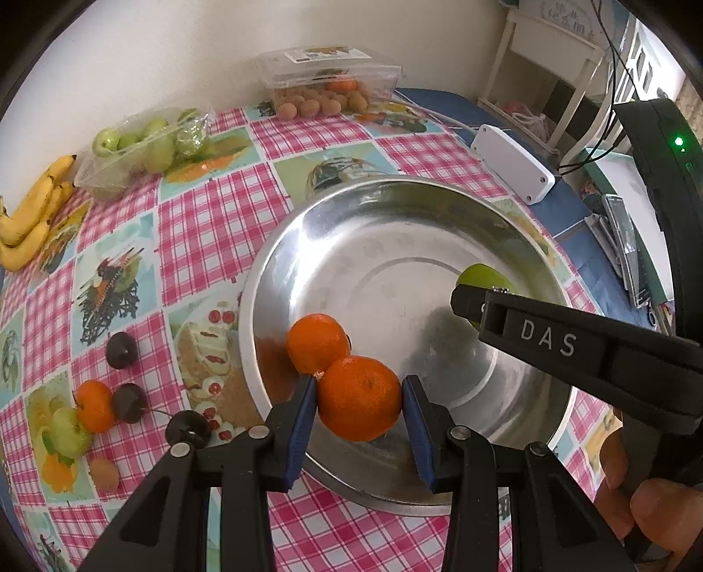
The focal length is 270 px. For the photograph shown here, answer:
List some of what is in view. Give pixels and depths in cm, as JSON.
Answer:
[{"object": "steel bowl", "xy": [308, 229], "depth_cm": 17.2}, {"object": "tangerine", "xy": [358, 398], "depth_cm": 10.2}]

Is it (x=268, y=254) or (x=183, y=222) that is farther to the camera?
(x=183, y=222)

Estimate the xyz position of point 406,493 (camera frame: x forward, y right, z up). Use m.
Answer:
(0.111, 0.025, -0.092)

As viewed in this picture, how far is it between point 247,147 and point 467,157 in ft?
0.854

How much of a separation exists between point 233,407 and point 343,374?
84 millimetres

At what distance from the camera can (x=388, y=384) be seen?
0.110 meters

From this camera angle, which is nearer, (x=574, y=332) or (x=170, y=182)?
(x=574, y=332)

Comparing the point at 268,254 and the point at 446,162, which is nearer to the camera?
the point at 268,254

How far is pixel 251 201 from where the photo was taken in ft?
0.685

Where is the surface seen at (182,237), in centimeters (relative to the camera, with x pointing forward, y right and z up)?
(18.7, -14.6, 6.0)

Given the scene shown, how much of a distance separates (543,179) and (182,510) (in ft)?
1.222

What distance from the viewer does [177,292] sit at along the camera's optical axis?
16.8 centimetres

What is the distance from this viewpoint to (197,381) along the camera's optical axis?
0.479 feet

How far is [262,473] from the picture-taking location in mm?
61

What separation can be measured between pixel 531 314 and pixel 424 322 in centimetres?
11.7

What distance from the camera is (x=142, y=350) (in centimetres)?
14.7

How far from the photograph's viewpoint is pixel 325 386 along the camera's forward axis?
10.8 cm

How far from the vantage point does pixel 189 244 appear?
18.6cm
